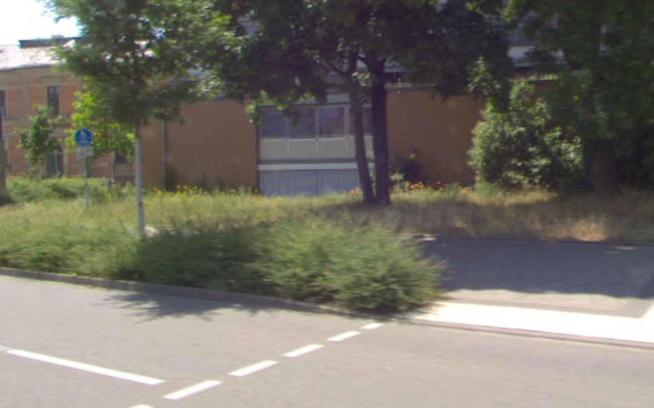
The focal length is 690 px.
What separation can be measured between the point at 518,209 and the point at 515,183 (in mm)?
6670

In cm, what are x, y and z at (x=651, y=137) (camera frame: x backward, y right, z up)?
(-2031, 1004, 198)

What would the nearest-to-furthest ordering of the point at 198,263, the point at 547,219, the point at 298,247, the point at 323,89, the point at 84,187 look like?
the point at 298,247 → the point at 198,263 → the point at 547,219 → the point at 323,89 → the point at 84,187

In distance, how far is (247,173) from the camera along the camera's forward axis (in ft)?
107

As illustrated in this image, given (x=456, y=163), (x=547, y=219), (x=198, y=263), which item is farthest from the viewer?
(x=456, y=163)

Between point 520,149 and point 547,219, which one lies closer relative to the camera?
point 547,219

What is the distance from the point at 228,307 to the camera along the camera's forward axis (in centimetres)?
900

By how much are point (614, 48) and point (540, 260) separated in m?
4.91

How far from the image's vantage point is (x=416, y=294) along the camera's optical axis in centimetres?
830

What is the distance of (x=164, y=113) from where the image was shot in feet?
40.3

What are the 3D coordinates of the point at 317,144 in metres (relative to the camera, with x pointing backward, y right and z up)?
(-31.58, -0.40, 2.61)

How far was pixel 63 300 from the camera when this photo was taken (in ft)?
32.4

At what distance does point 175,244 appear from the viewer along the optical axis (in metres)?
10.5

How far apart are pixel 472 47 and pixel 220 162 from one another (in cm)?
2134

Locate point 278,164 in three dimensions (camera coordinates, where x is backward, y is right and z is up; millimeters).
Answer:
(-32256, -2182, 1770)

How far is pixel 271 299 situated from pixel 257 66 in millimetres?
9908

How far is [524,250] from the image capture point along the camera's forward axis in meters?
12.4

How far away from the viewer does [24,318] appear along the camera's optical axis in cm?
863

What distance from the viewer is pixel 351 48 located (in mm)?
17107

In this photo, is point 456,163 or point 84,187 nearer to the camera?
point 456,163

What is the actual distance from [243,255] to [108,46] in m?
4.00

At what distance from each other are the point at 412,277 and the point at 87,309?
13.6 ft

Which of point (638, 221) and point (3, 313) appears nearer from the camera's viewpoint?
point (3, 313)
